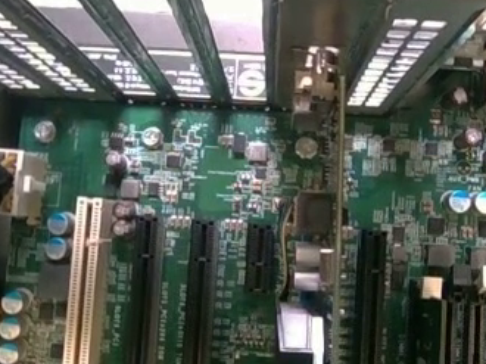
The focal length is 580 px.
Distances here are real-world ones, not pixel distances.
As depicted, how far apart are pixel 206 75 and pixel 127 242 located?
0.07 meters

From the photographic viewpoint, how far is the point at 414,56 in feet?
0.49

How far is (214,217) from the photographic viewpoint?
219 millimetres

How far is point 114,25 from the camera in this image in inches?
5.68

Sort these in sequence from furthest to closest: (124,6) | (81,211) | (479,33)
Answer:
(81,211) → (479,33) → (124,6)

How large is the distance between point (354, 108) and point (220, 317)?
91 mm

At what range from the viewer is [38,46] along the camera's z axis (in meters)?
0.17

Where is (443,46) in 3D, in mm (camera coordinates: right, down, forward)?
(49, -33, 141)

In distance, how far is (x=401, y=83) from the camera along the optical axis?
17.7cm

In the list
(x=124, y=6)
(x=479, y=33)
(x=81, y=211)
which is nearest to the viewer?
(x=124, y=6)

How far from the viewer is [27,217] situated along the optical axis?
212 millimetres

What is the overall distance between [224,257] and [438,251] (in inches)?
3.09

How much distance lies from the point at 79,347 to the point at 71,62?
0.10 meters

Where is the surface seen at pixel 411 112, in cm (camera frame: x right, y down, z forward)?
(6.4, -2.6, 21.9)

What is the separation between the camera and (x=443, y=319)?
0.20 m

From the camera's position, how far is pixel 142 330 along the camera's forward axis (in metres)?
0.21

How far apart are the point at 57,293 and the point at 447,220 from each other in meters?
0.15

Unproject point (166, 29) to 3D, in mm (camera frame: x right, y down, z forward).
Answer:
(-20, -40, 151)

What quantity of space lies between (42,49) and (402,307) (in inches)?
5.92

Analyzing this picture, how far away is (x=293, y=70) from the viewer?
16.9 centimetres

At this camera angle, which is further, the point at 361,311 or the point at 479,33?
the point at 361,311

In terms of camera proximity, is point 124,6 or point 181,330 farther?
point 181,330
